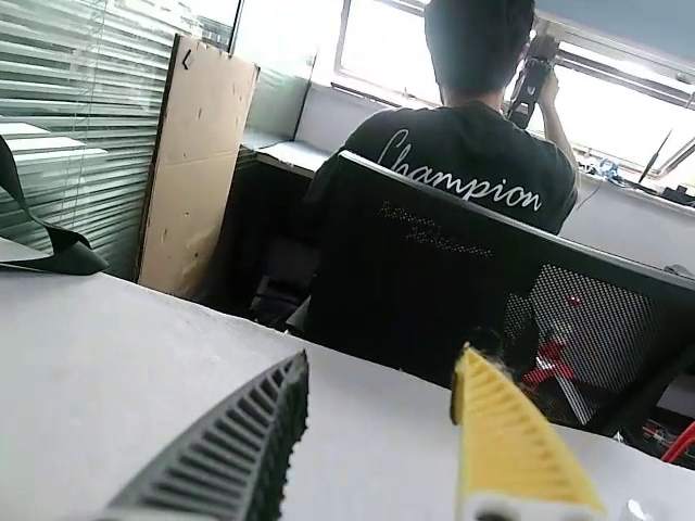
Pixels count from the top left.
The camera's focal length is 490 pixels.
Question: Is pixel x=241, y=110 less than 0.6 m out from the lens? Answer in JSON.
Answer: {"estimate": false}

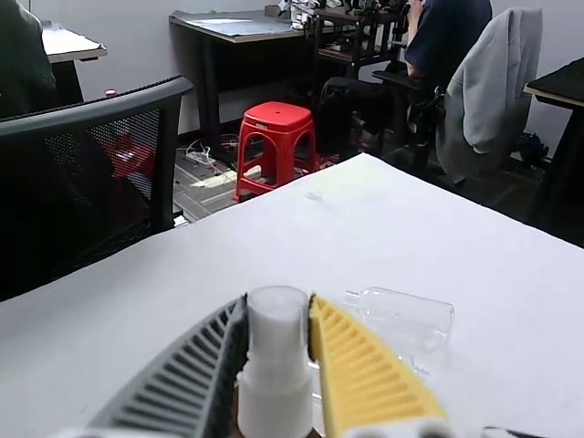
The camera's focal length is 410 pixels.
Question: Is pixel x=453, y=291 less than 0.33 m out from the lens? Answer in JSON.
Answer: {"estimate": false}

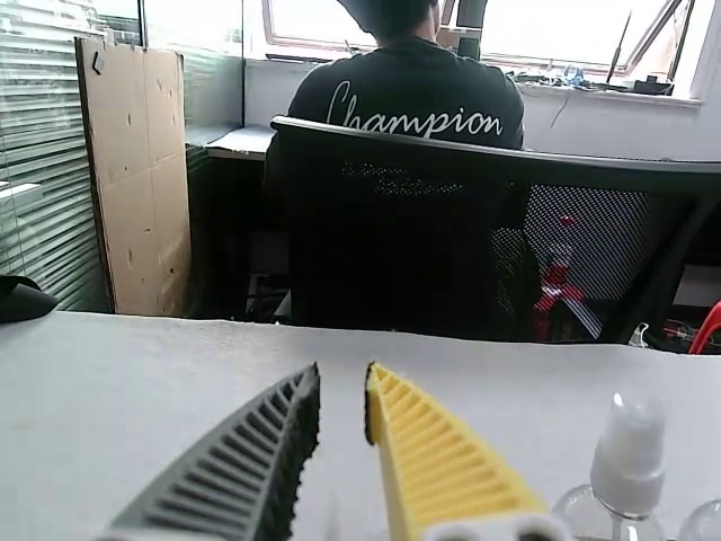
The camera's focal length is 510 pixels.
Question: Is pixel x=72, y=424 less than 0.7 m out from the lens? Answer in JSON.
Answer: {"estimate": true}

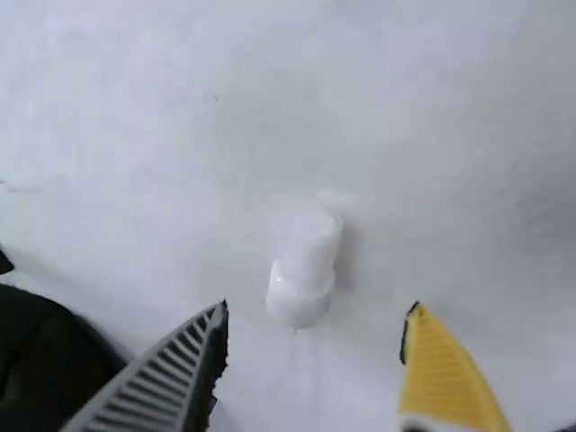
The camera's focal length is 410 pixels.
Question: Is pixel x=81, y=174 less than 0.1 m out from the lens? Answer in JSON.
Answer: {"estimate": false}

